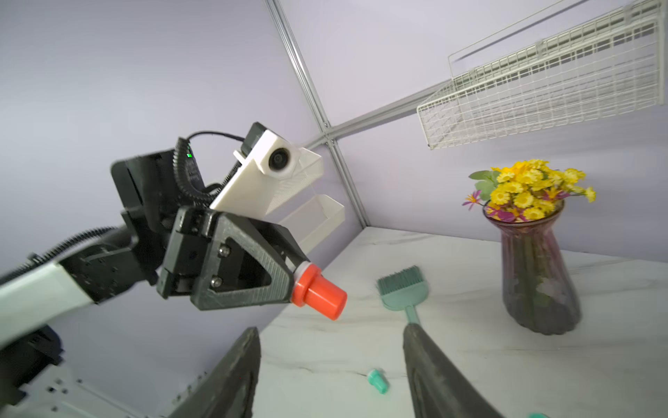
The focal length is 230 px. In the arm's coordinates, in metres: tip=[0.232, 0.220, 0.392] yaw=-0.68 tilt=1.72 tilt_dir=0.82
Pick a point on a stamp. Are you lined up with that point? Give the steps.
Stamp: at (322, 295)
Where the gripper would land, going straight down: below the image
Offset right in the image ≈ -0.011 m
Offset up in the image ≈ 0.044 m
Image right, in the arm's axes = (cos(yaw), sin(yaw)) = (cos(-0.68), sin(-0.68)) = (0.778, -0.629)
Image up, in the arm's axes = (-sin(yaw), cos(yaw)) = (0.629, 0.778)
Move = offset right * image right + offset up * image up = -0.011 * (0.778, -0.629) + 0.044 * (0.629, 0.778) = (0.019, 0.041) m
Goal = tip + move = (0.232, 0.220) + (0.019, 0.041) = (0.251, 0.261) m
Distance to move = sqrt(0.019^2 + 0.041^2) = 0.045 m
Lined up (within 0.02 m)? 0.045 >= 0.02, so no
